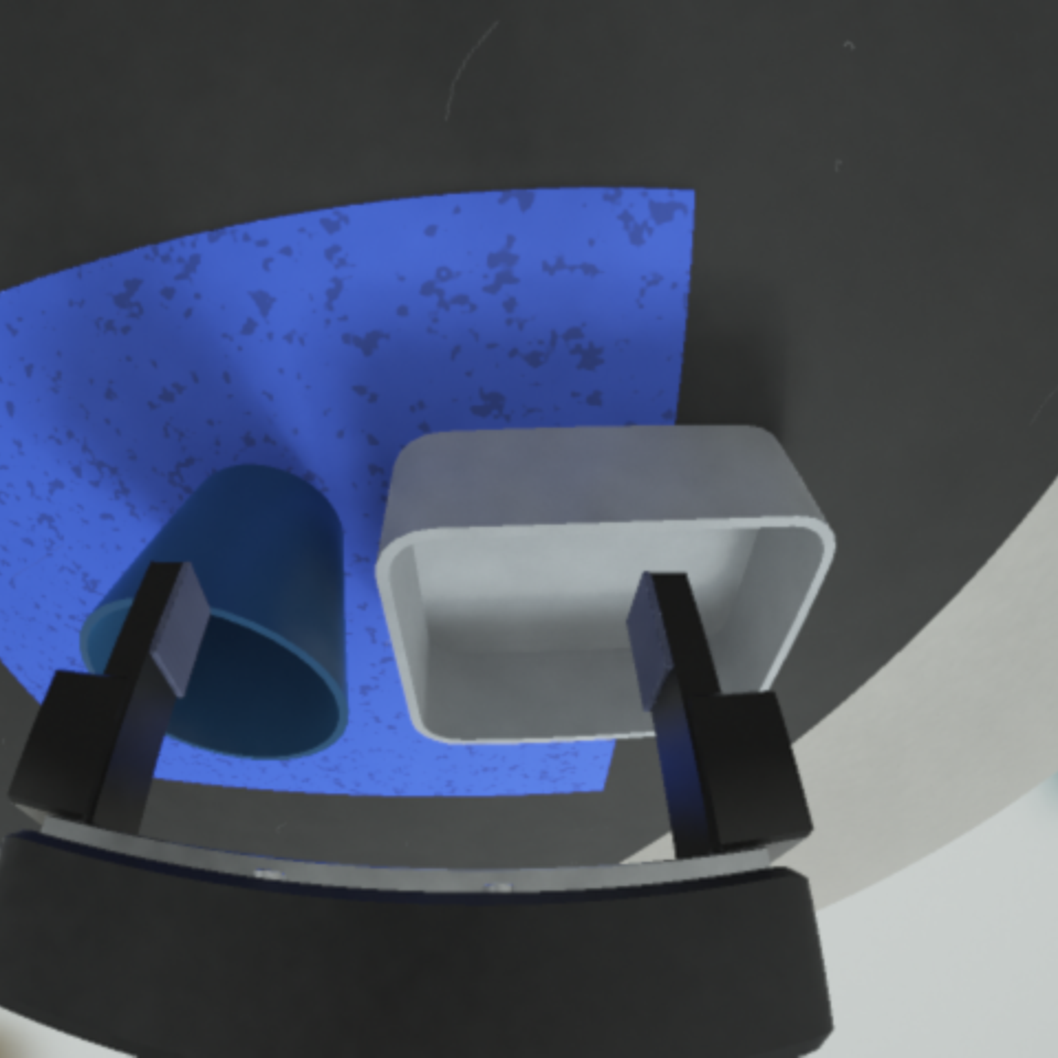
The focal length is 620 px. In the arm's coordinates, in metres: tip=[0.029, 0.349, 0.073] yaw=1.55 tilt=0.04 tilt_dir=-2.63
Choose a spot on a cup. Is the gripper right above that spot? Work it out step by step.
Cup: at (261, 583)
Going straight down, the gripper lands at: (432, 417)
Offset right in the image ~ -0.044 m
Offset up in the image ~ -0.016 m
Image right, in the arm's axes = (cos(yaw), sin(yaw)) = (cos(1.55), sin(1.55)) = (0.021, 1.000)
Image up, in the arm's axes = (-sin(yaw), cos(yaw)) = (-1.000, 0.021)
Move = offset right * image right + offset up * image up = -0.044 * (0.021, 1.000) + (-0.016) * (-1.000, 0.021) = (0.015, -0.044) m
New position = tip + move = (0.029, 0.349) + (0.015, -0.044) = (0.044, 0.305) m
Length of the move = sqrt(0.015**2 + (-0.044)**2) = 0.046 m
Lined up (within 0.02 m)? 0.046 >= 0.02, so no
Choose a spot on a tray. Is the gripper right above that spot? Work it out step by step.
Tray: at (569, 596)
Going straight down, the gripper lands at: (432, 417)
Offset right in the image ~ 0.055 m
Offset up in the image ~ -0.081 m
Image right, in the arm's axes = (cos(yaw), sin(yaw)) = (cos(1.55), sin(1.55)) = (0.021, 1.000)
Image up, in the arm's axes = (-sin(yaw), cos(yaw)) = (-1.000, 0.021)
Move = offset right * image right + offset up * image up = 0.055 * (0.021, 1.000) + (-0.081) * (-1.000, 0.021) = (0.082, 0.053) m
New position = tip + move = (0.029, 0.349) + (0.082, 0.053) = (0.111, 0.402) m
Length of the move = sqrt(0.082**2 + 0.053**2) = 0.098 m
Lined up (within 0.02 m)? 0.098 >= 0.02, so no
